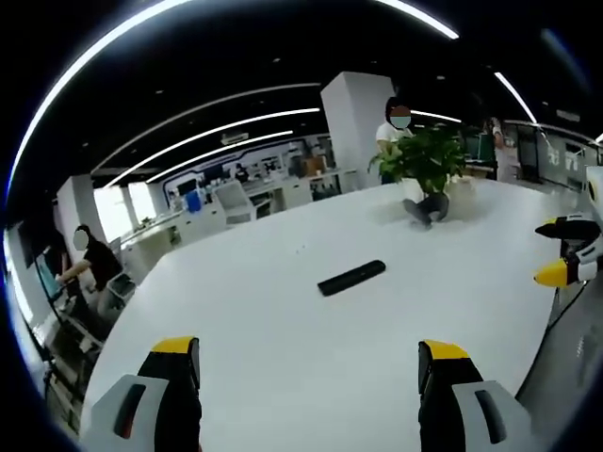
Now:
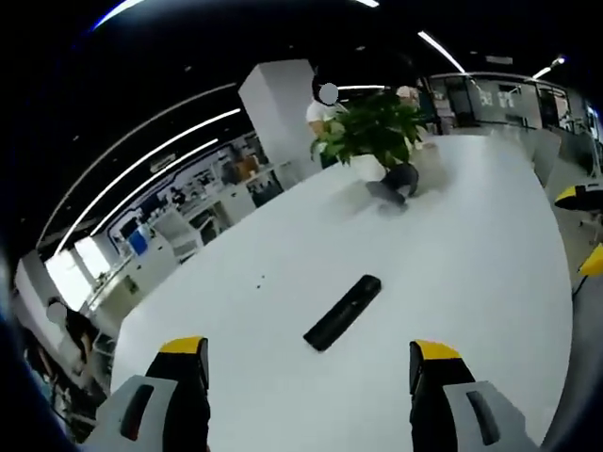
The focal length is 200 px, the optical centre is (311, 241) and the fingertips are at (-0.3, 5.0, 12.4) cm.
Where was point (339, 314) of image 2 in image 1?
[349, 276]
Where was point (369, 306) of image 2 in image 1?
[372, 279]
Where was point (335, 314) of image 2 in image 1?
[346, 275]
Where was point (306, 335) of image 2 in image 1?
[320, 283]
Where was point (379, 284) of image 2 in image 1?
[384, 268]
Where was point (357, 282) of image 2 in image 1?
[368, 263]
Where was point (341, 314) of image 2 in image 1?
[350, 277]
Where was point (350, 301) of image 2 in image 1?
[359, 272]
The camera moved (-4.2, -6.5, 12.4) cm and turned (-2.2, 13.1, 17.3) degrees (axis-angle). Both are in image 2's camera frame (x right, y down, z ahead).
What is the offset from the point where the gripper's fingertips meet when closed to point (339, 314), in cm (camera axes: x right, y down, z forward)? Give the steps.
Same point in image 1: (349, 276)
Lens distortion: small
Corrected for the turn = (349, 276) rotated by (2.2, -13.1, -17.3) degrees = (311, 262)
Shift in y = 262 - 314 = -52 px
Pixels from centre = 262 - 241 = 21 px
Depth = (focal length × move down - pixels from centre × move ahead) / shift = (200 × (-6.5) - 21 × 12.4) / (-52) = (-1300 - 260.4) / (-52) = -1560.4 / (-52) = 30.0 cm
Right of the camera ≈ 4.4 cm
Down from the camera ≈ 11.5 cm
Offset = (right, down, depth) - fingertips = (4.4, 11.5, 30.0) - (-0.3, 5.0, 12.4) = (4.7, 6.5, 17.6) cm
Between the fingers? no
